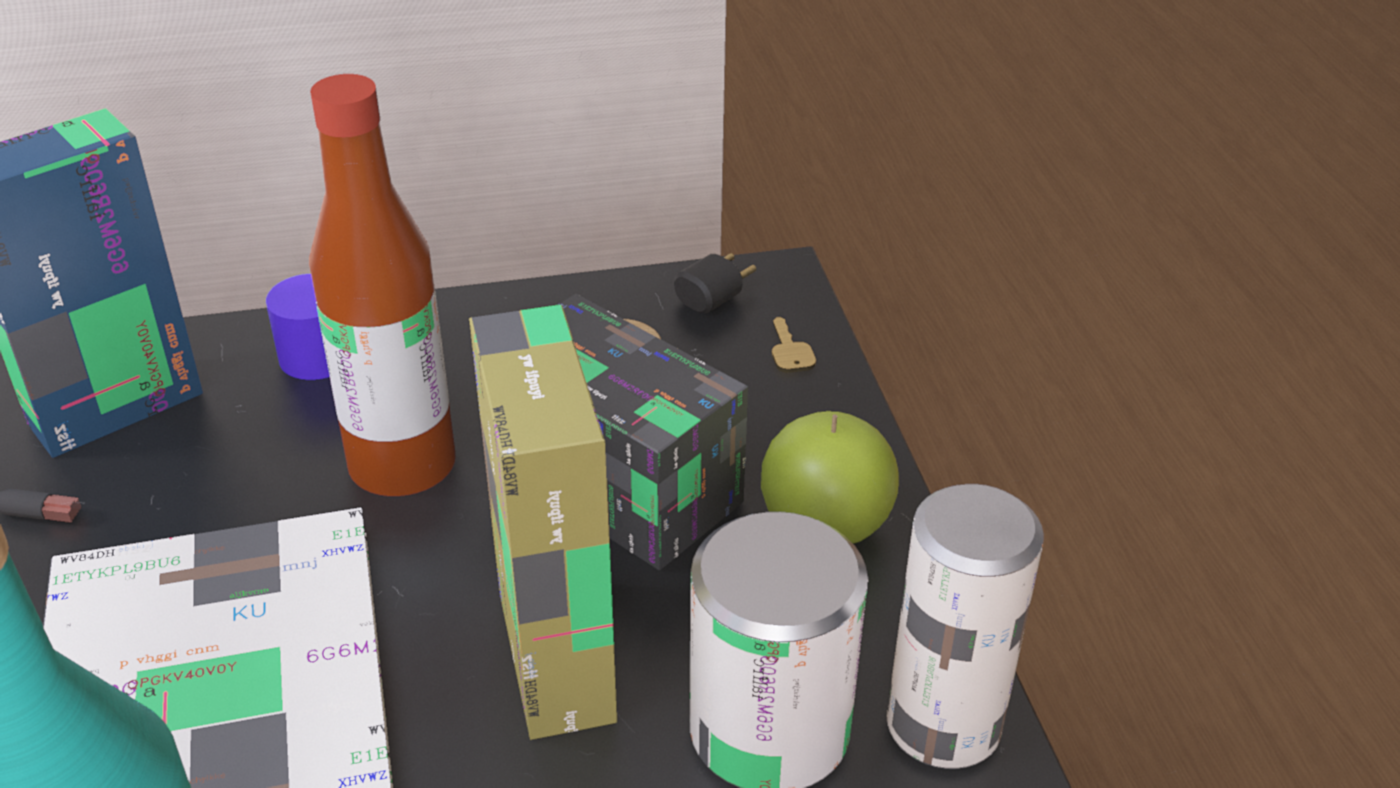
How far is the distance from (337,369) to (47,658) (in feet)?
1.216

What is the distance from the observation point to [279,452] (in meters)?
0.845

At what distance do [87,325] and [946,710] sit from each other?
498mm

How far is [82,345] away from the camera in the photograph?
2.676ft

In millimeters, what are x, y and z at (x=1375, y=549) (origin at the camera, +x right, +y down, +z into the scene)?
(882, 203, 1957)

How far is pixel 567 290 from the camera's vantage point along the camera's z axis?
969 millimetres

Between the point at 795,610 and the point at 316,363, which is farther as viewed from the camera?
the point at 316,363

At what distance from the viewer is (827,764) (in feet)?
2.193

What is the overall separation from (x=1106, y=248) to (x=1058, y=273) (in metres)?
0.119

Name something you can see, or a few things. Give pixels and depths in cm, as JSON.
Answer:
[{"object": "key", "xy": [791, 351], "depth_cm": 91.5}, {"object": "can", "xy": [962, 623], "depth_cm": 61.7}]

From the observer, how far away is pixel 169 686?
0.691 m

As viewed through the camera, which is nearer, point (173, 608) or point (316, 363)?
point (173, 608)

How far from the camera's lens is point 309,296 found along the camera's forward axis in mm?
885

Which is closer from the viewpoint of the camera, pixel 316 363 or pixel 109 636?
pixel 109 636

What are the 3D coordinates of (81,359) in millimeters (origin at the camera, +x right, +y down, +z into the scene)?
(-338, -19, 820)

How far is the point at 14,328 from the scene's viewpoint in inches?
30.88

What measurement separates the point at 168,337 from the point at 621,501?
11.28 inches

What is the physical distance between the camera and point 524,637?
2.127 ft
